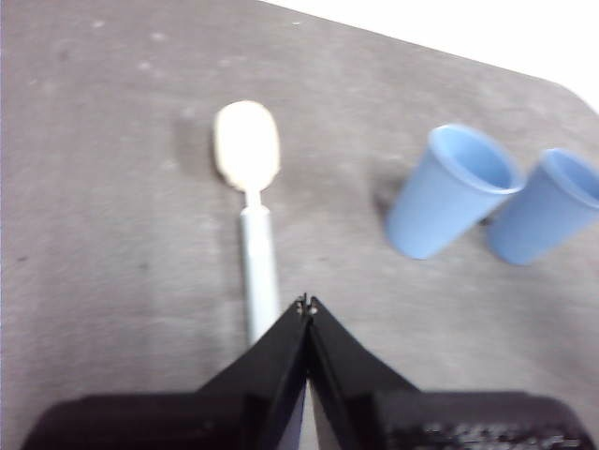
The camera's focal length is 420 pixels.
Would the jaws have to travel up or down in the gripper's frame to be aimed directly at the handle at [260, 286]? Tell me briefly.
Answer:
Move down.
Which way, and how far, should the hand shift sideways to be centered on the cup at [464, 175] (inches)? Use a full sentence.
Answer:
With respect to the gripper tips, the lateral displacement of the cup at [464, 175] is 4.9 in to the right.
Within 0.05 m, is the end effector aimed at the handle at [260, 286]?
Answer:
No
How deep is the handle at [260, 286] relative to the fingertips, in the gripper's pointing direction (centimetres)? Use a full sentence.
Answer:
The gripper's remaining advance to be level with the handle at [260, 286] is 16.9 cm.
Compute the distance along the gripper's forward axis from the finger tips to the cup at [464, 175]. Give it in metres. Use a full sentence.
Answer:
In the pointing direction, the distance still to close between the jaws and the cup at [464, 175] is 0.224 m.
